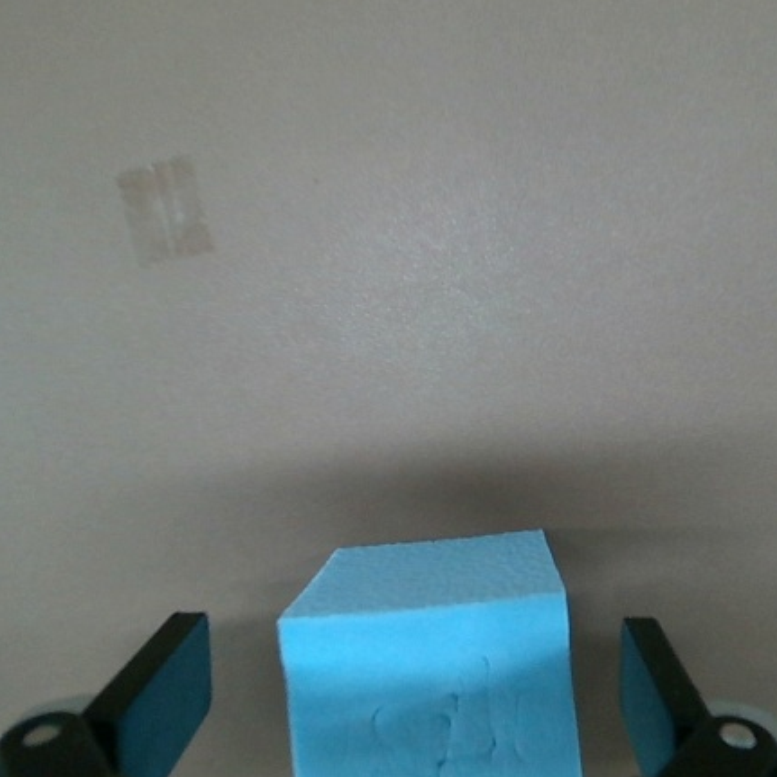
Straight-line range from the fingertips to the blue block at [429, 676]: 34 mm.
